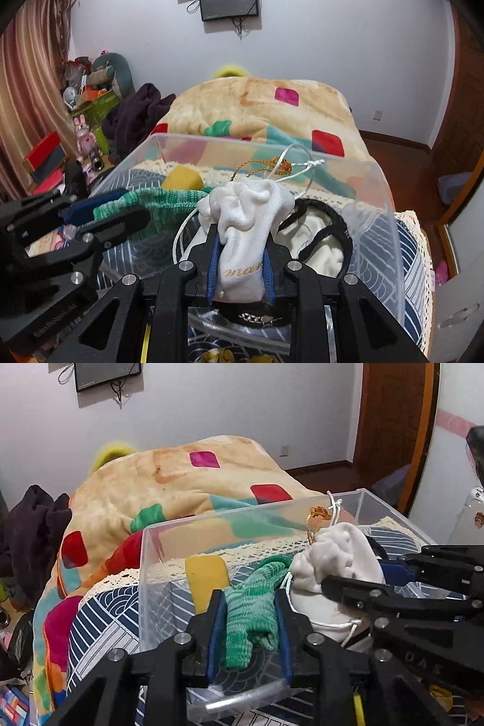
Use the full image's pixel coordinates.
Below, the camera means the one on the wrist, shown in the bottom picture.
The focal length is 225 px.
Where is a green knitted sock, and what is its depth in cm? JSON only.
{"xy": [250, 607], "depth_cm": 10.9}
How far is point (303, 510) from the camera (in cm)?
23.5
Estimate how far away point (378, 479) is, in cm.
185.2
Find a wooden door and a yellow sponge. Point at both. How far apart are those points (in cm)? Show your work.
Wooden door: pixel (392, 377), depth ≈ 122.2 cm
Yellow sponge: pixel (208, 578), depth ≈ 19.2 cm
Gap across the image ≈ 187.2 cm
Depth gap = 122.2 − 19.2 = 103.0 cm
Straight-line distance = √(gap across the image² + depth gap²) = √(187.2² + 103.0²) = 213.7 cm
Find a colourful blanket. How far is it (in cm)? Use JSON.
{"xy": [177, 480], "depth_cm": 54.7}
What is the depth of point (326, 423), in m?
1.753
